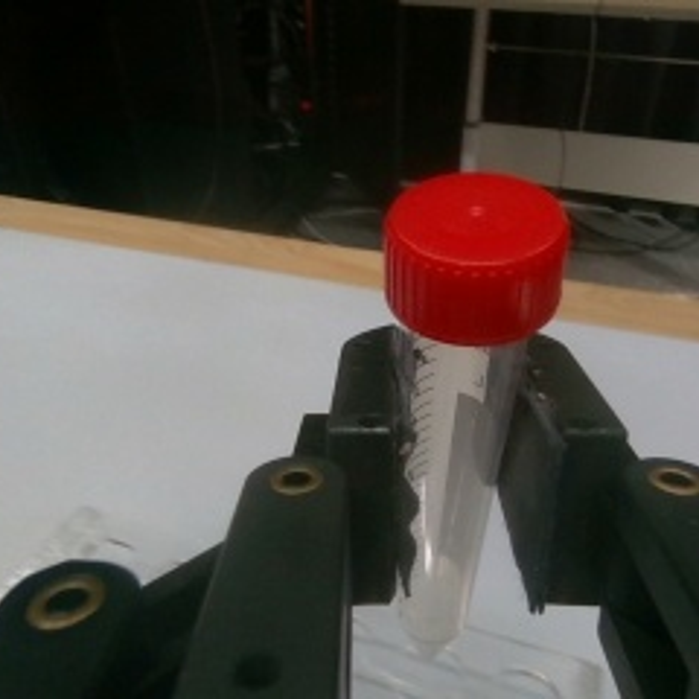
Determine the physical width of the red cap located at (476, 246).

17 millimetres

Tell me the distance from the viewpoint to the red cap located at (476, 246).

57 millimetres

